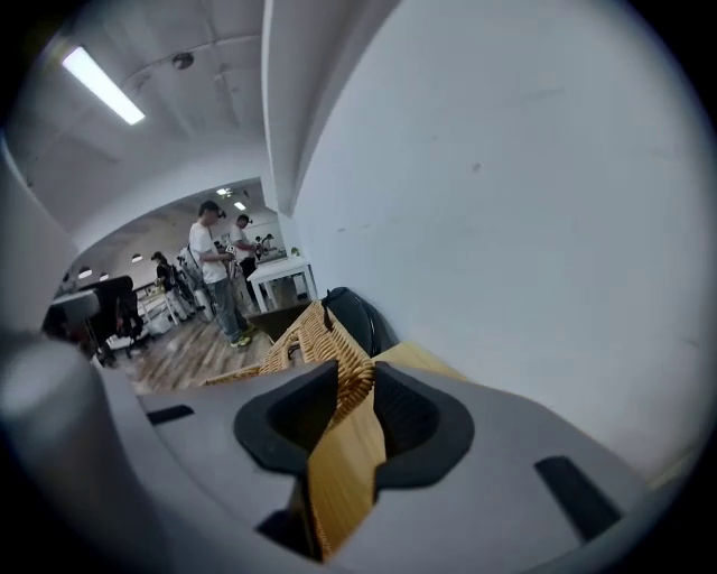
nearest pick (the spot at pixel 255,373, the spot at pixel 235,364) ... the spot at pixel 255,373
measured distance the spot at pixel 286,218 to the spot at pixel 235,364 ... 217.3 cm
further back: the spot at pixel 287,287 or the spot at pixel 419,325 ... the spot at pixel 287,287
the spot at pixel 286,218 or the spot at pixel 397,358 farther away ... the spot at pixel 286,218
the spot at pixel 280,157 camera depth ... 79.1 cm
